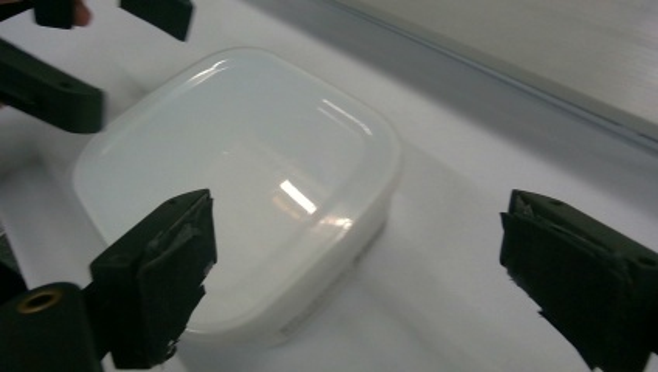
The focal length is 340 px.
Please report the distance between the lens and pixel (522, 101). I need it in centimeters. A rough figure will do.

22

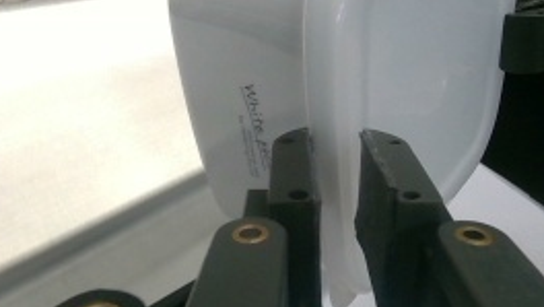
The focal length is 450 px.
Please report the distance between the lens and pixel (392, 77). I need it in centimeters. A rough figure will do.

16

